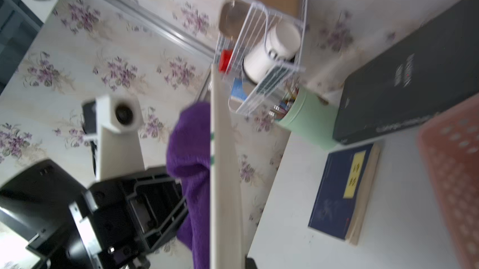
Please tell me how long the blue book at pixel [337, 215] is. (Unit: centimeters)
18.3cm
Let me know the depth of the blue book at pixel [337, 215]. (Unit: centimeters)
39.0cm
